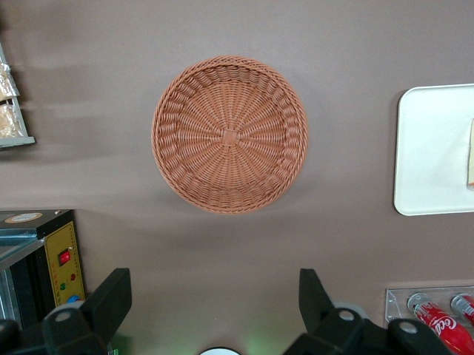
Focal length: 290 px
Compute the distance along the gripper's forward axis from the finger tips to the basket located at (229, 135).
~43.3 cm
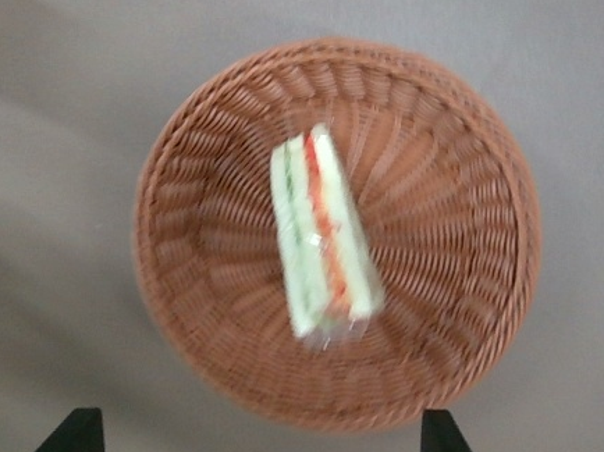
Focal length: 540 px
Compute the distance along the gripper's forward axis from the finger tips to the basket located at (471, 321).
~24.6 cm
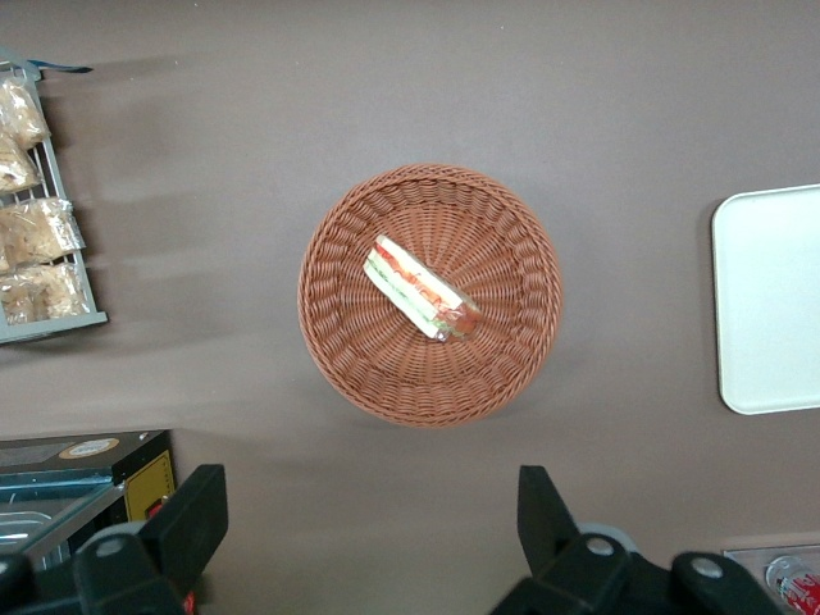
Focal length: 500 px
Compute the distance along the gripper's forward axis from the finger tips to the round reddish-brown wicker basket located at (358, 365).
~42.8 cm
